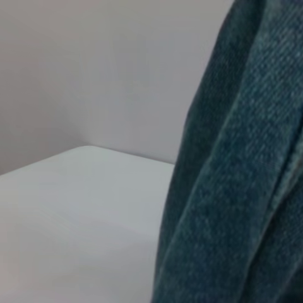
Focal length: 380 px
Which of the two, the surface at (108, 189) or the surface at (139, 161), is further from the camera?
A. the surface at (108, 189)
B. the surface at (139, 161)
B
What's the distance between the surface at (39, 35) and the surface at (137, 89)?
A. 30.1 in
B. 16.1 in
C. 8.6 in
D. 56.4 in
C
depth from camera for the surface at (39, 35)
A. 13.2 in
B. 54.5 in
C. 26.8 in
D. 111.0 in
C
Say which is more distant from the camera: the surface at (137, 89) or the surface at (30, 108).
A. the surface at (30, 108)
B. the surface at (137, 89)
A
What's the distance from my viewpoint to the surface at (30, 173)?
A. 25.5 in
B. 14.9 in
A
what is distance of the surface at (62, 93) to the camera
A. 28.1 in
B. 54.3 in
A
